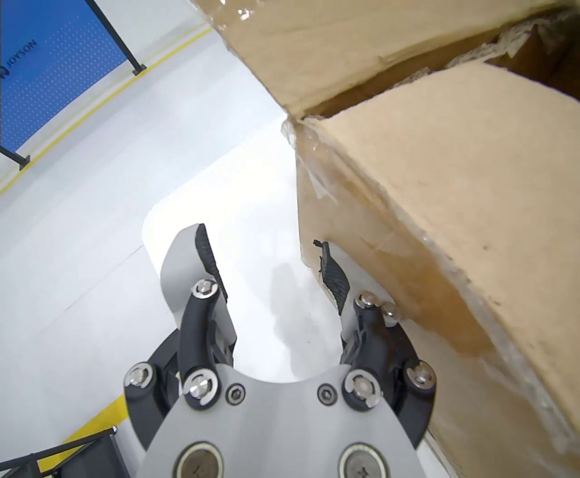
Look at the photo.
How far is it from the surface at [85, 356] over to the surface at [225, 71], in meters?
2.006 m
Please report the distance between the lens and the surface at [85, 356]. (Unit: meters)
0.979 m
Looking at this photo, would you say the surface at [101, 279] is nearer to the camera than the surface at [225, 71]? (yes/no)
yes
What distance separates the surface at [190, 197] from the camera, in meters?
0.320 m
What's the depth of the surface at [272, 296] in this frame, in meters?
0.242 m
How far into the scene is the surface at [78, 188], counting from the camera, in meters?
1.455 m
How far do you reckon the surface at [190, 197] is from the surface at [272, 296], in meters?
0.194 m
